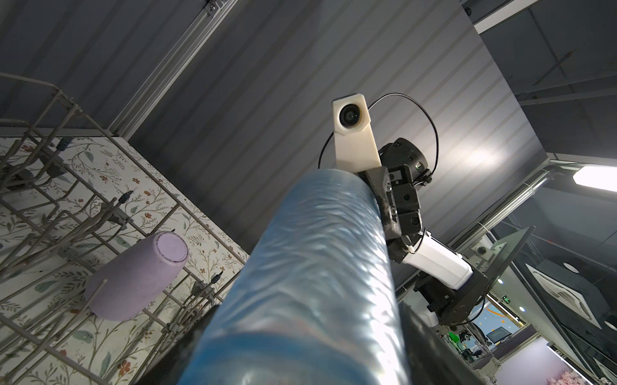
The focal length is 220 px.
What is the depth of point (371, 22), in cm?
60.7
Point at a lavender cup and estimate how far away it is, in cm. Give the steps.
Pixel: (133, 277)
Opposite edges: (121, 253), (155, 298)
Size in the image = √((155 - 121)² + (298 - 253)²) = 56 px
Real size ≈ 7.0 cm
Depth = focal length · real size / size in the image = 220 · 7.0 / 56 = 27.5 cm
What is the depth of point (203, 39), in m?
0.594
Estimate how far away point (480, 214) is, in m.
0.760
